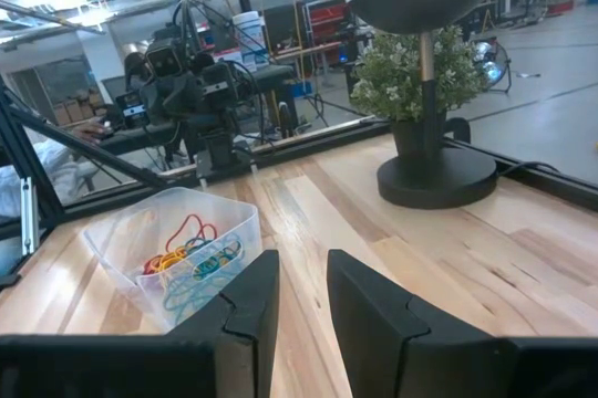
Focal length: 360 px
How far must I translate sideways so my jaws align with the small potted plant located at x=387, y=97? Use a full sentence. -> The left/right gap between the gripper fingers and the small potted plant located at x=387, y=97 measures 15.1cm to the right.
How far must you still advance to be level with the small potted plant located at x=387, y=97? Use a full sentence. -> The axial distance from the jaws to the small potted plant located at x=387, y=97 is 42.0cm.
